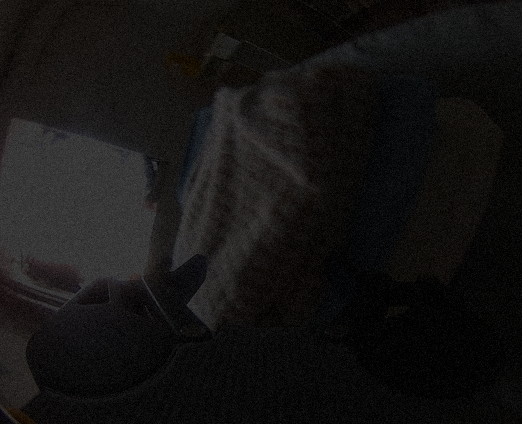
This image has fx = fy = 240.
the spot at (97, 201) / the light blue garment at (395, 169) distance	2965mm
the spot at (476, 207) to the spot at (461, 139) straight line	55mm
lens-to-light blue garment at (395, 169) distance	131mm
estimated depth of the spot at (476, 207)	142mm
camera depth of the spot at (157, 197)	2059mm
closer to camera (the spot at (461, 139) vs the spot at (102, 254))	The spot at (461, 139)
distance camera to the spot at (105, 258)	2450mm
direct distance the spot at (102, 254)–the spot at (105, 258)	72mm
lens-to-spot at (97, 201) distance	2314mm
